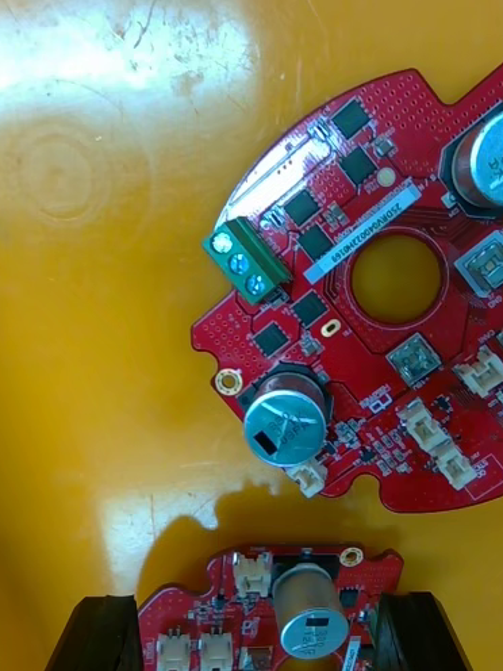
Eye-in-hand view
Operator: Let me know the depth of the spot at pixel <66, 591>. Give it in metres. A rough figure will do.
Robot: 0.15
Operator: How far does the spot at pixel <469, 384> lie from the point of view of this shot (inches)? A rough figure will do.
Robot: 4
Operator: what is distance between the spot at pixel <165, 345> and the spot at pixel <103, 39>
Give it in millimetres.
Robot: 63
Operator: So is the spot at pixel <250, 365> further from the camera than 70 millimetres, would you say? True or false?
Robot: true
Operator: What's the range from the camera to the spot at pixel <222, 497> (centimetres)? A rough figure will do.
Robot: 14
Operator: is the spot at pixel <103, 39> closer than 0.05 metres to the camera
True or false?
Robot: false
